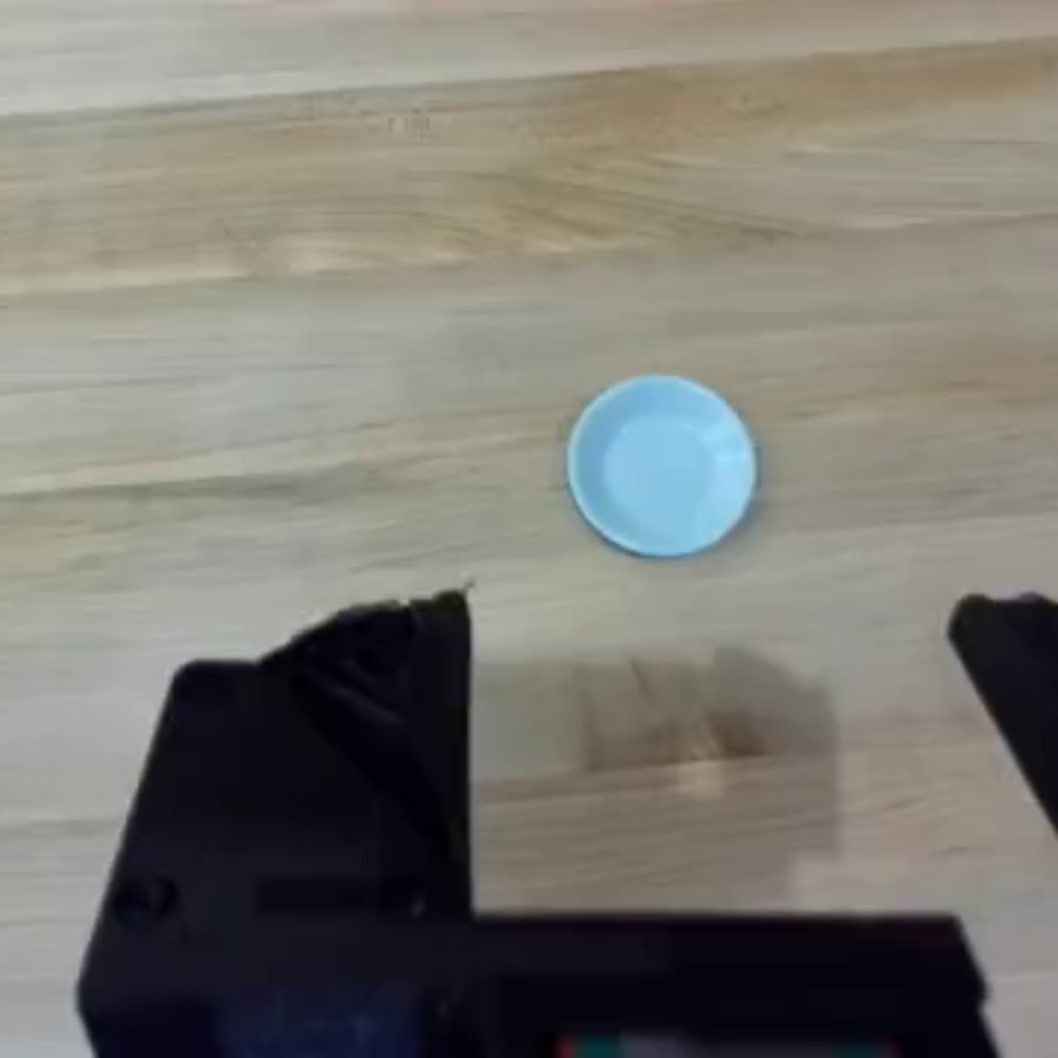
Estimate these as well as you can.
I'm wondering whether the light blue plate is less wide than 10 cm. yes
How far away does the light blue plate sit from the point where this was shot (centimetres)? ~46.3 cm
